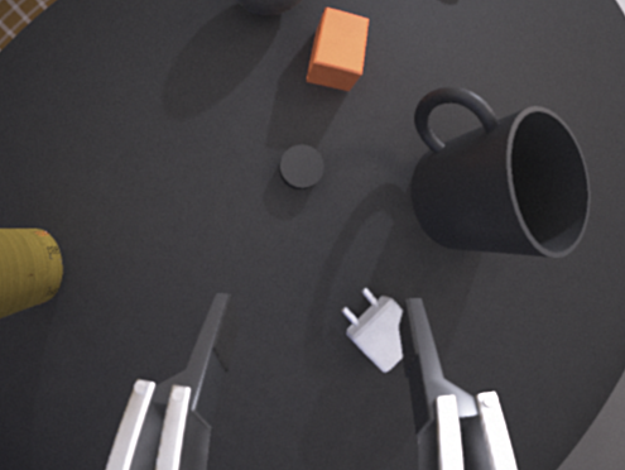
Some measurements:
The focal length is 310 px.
### How much further from the lens than the can at [6, 272] is the charger at [378, 331]? No need to be exact.
9 centimeters.

### Between the block at [337, 49] and the mug at [480, 181], which is at greater depth?
The block.

### Estimate how far from the lens the cap at [301, 167] is. No need to be exact.
20 centimeters.

### Camera-to-surface at [118, 311] range? No need to be exact.
18 centimeters.

### How far is the surface at [4, 163] from where the picture was taken? No need to be exact.
16 centimeters.

